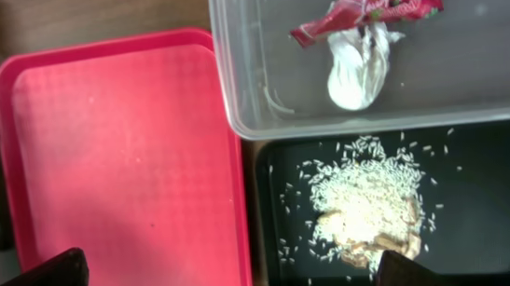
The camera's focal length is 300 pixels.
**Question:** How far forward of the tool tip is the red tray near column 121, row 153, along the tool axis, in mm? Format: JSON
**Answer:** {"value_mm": 250}

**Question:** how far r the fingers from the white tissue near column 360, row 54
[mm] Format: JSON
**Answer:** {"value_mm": 233}

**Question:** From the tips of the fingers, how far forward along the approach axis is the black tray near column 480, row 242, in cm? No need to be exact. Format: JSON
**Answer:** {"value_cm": 16}

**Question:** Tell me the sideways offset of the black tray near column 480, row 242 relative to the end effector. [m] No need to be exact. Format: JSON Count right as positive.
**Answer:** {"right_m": 0.24}

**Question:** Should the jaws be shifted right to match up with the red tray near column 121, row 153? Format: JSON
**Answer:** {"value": false}

